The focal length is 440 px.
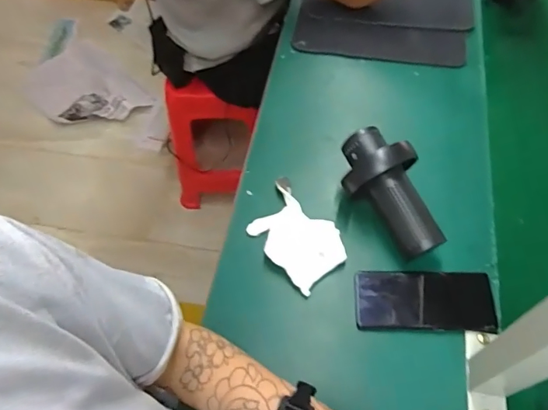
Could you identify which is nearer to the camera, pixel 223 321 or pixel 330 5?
pixel 223 321

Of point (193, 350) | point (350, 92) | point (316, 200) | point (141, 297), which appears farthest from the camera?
point (350, 92)

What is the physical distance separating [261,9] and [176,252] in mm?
785

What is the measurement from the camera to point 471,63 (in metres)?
0.73

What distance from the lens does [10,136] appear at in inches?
64.59

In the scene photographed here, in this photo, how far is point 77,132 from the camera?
1.63m

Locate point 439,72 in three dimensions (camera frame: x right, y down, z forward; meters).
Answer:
(0.271, -0.215, 0.730)

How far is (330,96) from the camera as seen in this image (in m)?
0.72

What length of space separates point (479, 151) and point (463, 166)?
0.118 feet

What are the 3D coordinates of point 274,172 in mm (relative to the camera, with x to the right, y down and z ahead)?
(2, -45, 636)

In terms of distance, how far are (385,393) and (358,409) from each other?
0.04 meters

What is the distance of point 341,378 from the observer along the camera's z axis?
0.47 meters

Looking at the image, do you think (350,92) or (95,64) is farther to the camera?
(95,64)

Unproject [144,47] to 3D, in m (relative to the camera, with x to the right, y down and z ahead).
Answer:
(-0.531, -0.644, 1.911)

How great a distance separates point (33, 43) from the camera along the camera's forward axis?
1.90 meters

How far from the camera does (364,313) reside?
0.51m

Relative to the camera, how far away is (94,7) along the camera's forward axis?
1951 mm

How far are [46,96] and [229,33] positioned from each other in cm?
110.3

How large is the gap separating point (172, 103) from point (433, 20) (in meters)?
0.65

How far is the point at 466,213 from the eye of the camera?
593 millimetres

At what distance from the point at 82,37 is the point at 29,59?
8.86 inches

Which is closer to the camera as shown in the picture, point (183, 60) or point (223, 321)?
point (223, 321)

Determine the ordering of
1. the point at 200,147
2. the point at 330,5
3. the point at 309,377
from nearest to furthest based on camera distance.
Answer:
the point at 309,377 → the point at 330,5 → the point at 200,147
